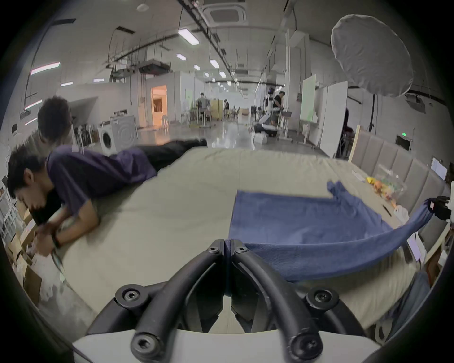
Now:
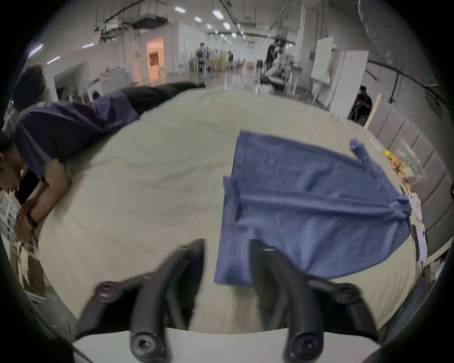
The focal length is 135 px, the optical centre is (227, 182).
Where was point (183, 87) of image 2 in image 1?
[189, 144]
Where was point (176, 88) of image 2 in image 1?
[183, 146]
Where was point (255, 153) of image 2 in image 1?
[248, 208]
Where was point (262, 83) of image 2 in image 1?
[256, 131]
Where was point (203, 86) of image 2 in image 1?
[205, 143]
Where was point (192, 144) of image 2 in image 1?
[204, 203]
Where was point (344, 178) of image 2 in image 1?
[317, 216]
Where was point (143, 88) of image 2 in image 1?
[157, 147]
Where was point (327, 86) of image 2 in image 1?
[315, 124]
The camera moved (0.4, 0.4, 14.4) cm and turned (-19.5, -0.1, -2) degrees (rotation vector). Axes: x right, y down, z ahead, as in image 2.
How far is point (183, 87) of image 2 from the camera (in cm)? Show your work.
In image 1: (189, 144)
Lens distortion: too large to triangulate
Depth by eye ≈ 73.4 cm
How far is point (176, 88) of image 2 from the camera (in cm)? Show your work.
In image 1: (183, 146)
Lens distortion: too large to triangulate
Depth by eye ≈ 67.2 cm
